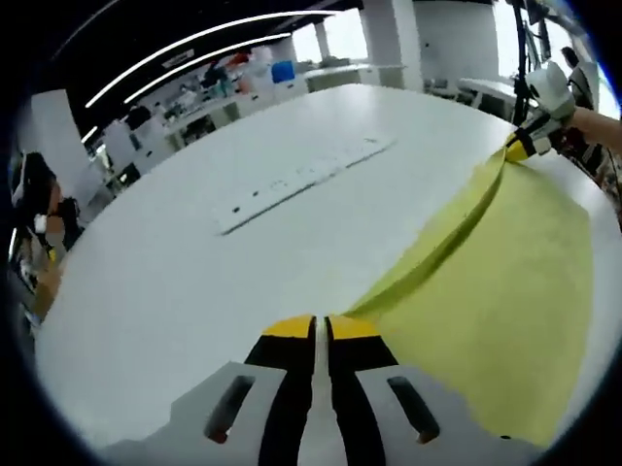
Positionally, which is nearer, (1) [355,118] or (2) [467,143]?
(2) [467,143]

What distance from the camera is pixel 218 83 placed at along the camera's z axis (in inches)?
149.60

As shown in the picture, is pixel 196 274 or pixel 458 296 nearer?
pixel 458 296

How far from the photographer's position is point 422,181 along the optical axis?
0.728 feet

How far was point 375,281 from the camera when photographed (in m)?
0.151

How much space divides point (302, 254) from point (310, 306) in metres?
0.050

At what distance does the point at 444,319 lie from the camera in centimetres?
11.4

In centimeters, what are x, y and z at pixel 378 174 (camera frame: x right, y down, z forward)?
(7.4, -6.9, 24.6)

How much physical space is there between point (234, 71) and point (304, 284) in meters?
6.153

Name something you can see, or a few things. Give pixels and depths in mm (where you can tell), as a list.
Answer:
- white round table (194, 282): 181 mm
- yellow garment (505, 282)

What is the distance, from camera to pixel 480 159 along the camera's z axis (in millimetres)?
237

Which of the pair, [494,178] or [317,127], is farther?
[317,127]

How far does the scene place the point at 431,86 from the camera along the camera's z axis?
2136mm

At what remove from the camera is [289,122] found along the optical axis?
1.542 ft

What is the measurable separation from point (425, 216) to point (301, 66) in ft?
15.337

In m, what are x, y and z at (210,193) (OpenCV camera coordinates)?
(-0.178, -0.058, 0.299)

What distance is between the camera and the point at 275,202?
24.2 cm

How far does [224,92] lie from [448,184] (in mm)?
5472
